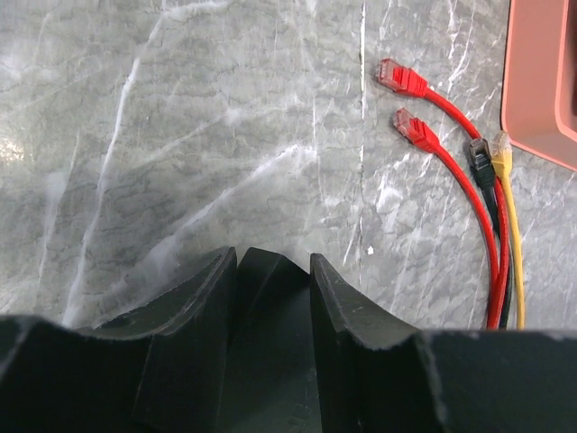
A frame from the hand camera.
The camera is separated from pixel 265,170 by 16.3 cm.
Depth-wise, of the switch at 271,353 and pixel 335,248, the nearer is the switch at 271,353.
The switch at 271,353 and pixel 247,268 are 3.6 cm apart.
